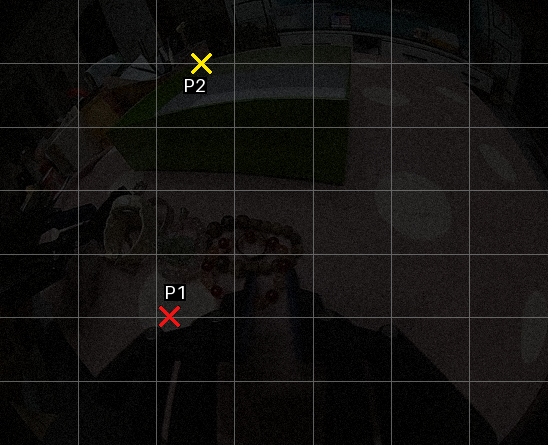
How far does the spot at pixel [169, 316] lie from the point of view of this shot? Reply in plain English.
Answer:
Close to 13.0 cm.
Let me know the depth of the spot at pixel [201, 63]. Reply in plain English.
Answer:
The spot at pixel [201, 63] sits about 27.1 cm away.
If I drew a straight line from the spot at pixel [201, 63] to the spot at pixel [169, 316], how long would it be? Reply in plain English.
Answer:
Looks like 37.2 cm.
